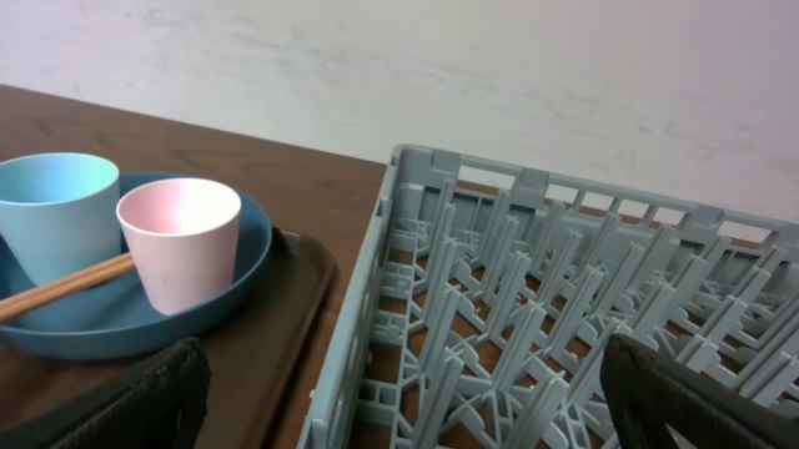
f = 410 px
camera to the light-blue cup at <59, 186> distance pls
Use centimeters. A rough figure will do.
It's roughly 30 cm from the lens.
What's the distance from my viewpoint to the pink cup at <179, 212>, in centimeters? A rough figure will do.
Estimated at 31 cm.
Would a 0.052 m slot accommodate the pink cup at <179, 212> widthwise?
No.
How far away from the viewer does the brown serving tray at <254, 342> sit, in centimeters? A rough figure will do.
Close to 29 cm.
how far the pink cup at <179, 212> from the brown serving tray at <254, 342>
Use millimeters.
The distance is about 114 mm.
